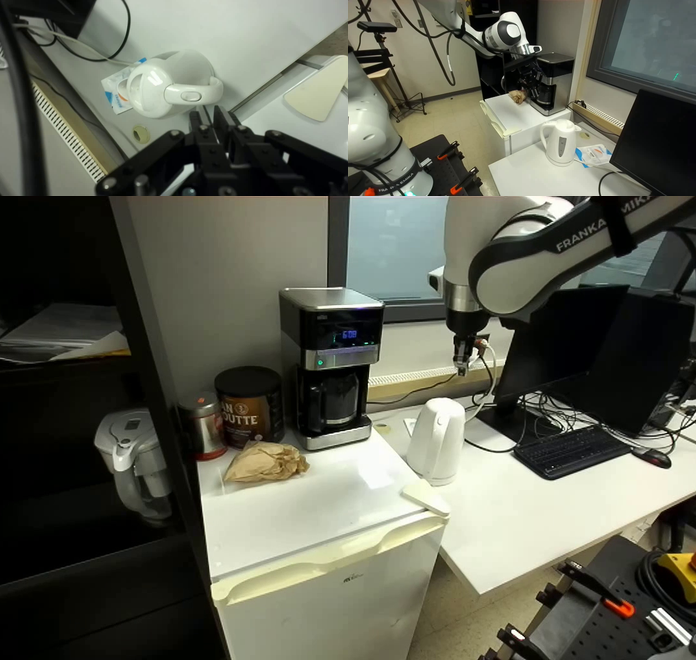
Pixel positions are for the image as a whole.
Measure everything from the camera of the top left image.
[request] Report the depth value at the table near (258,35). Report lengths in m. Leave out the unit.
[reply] 0.508
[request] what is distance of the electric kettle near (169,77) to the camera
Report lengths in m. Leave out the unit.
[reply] 0.378
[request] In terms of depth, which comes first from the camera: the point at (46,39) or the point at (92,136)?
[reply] point at (92,136)
